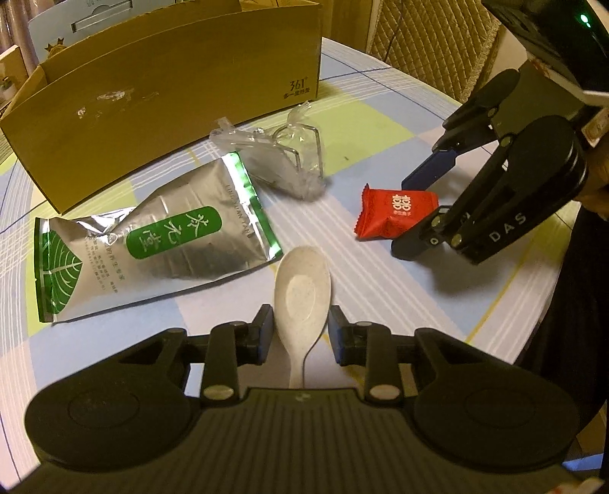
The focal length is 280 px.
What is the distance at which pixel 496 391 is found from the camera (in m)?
0.051

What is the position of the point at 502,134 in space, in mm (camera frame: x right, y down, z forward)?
(110, -60, 118)

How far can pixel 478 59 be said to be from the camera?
1.900 ft

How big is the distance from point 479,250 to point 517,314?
0.118 m

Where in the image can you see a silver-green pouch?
[152,243]

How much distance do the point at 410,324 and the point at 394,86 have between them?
0.377m

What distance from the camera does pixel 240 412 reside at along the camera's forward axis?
0.054 meters

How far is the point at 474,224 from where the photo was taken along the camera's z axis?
4.86 inches

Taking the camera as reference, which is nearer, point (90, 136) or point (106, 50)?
point (90, 136)

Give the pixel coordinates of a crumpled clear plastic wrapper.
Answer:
(281, 160)

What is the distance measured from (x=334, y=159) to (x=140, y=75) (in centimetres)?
20.4

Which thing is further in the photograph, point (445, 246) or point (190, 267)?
point (445, 246)

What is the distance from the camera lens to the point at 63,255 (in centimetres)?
14.8

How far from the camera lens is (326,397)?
0.060 metres

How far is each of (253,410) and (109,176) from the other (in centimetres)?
28.7

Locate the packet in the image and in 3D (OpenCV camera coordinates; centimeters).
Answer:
[394, 212], at (6.8, -2.3, 20.3)

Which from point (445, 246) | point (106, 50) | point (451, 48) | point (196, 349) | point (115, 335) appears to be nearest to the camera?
point (196, 349)

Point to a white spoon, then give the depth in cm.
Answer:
(302, 292), 17.0 cm

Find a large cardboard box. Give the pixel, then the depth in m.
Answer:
[171, 91], 0.219 m

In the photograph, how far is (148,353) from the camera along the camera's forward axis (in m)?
0.077

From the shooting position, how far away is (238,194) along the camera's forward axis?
0.195 metres

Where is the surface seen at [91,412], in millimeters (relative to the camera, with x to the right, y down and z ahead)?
(-48, 39, 43)
